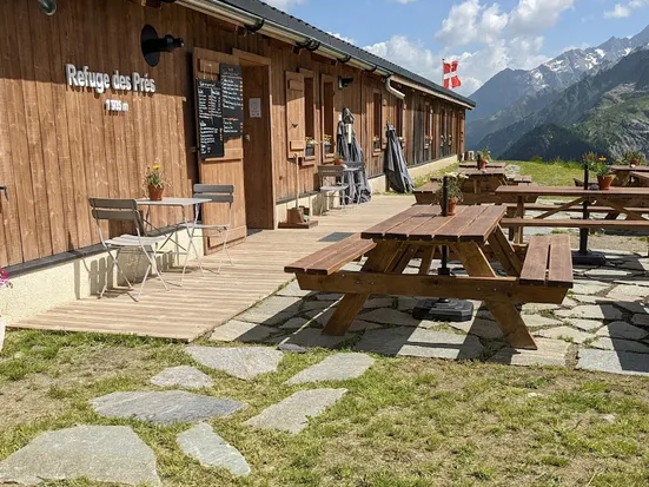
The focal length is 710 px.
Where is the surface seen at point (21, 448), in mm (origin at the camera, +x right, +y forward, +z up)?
(-1306, 3030, -885)

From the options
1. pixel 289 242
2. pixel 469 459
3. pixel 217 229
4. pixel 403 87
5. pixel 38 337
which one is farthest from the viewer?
pixel 403 87

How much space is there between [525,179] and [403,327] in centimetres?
642

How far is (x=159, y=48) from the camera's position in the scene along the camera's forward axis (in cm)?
679

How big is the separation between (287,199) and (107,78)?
4778mm

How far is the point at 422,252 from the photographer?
22.3 ft

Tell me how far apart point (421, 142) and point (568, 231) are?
11623mm

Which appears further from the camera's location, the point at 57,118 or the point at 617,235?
the point at 617,235

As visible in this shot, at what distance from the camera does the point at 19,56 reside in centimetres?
517

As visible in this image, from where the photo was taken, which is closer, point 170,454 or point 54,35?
point 170,454

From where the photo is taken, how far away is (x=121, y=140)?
635 cm

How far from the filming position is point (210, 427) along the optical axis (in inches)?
128

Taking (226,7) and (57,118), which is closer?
(57,118)

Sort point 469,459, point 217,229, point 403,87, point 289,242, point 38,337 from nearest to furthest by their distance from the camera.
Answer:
point 469,459, point 38,337, point 217,229, point 289,242, point 403,87

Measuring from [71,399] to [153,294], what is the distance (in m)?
2.41

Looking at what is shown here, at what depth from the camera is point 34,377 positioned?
13.3 ft

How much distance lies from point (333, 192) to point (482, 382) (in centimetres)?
919

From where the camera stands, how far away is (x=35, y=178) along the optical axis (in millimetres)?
5329

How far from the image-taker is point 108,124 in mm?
6163

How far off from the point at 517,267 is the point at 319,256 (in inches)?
97.3

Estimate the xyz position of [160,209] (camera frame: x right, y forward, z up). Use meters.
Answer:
(-1.61, 7.03, 0.33)

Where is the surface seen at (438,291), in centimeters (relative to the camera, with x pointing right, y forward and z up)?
(73, 450, -31)

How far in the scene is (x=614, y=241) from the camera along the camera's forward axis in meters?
8.92
